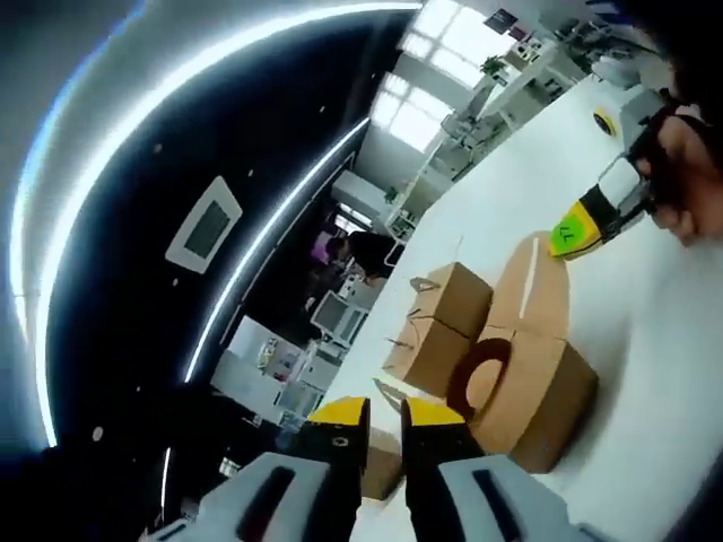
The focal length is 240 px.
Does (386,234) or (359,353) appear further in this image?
(386,234)

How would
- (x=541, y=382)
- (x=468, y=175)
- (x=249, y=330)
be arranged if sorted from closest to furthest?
1. (x=541, y=382)
2. (x=468, y=175)
3. (x=249, y=330)

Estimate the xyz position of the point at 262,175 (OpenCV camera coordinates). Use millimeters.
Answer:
(-1500, -1479, 2545)

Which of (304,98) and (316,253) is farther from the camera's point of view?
(316,253)

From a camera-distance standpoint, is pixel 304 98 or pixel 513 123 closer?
pixel 513 123

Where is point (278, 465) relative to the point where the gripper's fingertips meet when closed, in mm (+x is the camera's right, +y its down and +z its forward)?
(-28, 3, -71)

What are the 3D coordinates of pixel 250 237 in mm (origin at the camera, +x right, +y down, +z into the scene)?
(-1980, -811, 3216)

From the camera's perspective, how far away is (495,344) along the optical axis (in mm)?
150

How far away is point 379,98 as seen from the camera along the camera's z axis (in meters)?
3.946

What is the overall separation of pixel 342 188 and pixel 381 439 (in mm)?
6112

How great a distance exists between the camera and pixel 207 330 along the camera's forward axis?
3075 mm

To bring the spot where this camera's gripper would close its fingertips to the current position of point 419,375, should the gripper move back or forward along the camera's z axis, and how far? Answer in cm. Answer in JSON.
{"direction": "forward", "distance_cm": 17.1}

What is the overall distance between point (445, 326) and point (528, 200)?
29.6 centimetres

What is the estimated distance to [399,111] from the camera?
159.50 inches

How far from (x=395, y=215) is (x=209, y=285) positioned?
306.4 centimetres

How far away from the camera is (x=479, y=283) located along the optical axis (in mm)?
350

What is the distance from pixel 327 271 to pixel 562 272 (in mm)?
5431

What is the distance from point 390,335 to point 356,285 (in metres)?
2.551

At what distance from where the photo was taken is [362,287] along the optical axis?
3183 mm

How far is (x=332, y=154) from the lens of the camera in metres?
4.133

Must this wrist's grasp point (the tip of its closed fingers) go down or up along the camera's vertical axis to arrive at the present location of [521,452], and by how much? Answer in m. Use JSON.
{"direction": "down", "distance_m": 0.050}

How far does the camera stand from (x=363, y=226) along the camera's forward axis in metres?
5.917

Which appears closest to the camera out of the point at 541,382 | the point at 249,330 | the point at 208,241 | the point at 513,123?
the point at 541,382

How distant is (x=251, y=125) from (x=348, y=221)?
13.761 feet

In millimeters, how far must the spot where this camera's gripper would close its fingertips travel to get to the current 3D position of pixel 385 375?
452

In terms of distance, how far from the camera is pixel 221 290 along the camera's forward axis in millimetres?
3112

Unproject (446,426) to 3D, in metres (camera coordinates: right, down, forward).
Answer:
(0.027, 0.054, 0.081)
